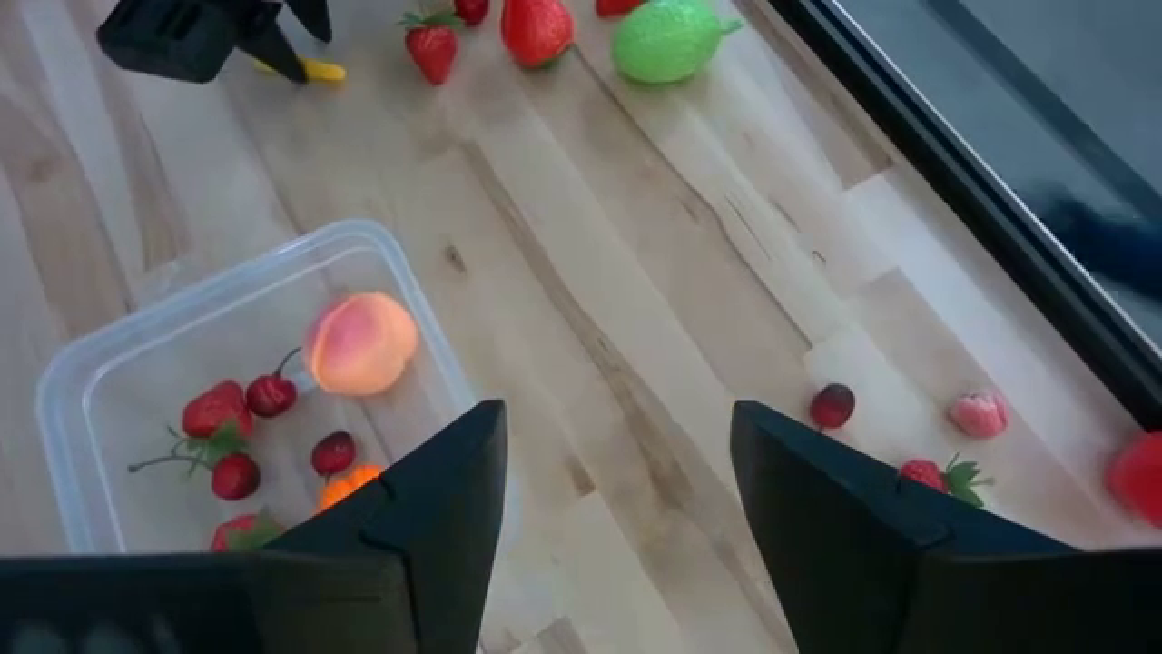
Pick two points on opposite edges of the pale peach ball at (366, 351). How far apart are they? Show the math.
True size ≈ 4.7 cm
Opposite edges: (326, 311), (395, 380)
Apparent size = √((395 − 326)² + (380 − 311)²) = 98 px
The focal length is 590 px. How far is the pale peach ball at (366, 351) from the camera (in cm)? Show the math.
Depth = focal length × true size ÷ apparent size = 590 × 4.7 ÷ 98 = 28.3 cm
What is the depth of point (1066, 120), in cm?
138.1
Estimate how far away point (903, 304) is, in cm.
34.0
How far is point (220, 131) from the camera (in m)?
0.37
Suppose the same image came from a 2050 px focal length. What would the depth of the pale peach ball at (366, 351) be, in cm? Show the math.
Depth = focal length × true size ÷ apparent size = 2050 × 4.7 ÷ 98 = 98.3 cm
